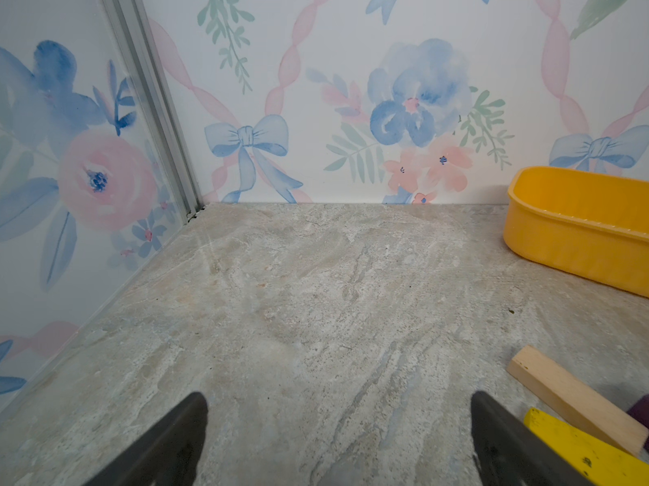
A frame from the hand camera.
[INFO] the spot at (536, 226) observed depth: 28 cm
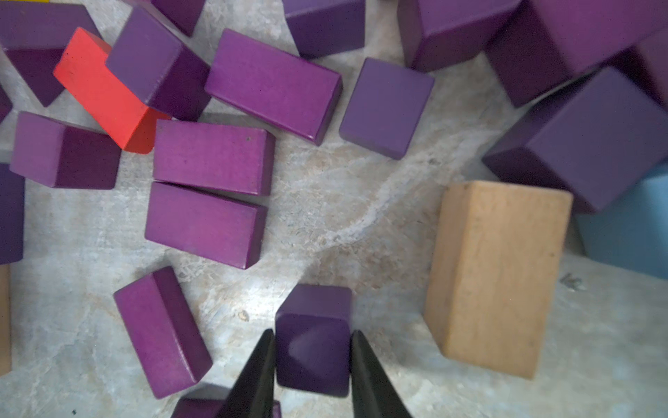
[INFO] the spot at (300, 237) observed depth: 13 cm
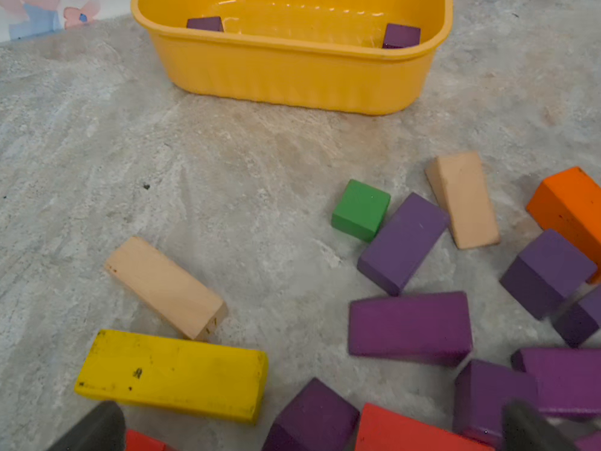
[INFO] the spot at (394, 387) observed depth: 22 cm
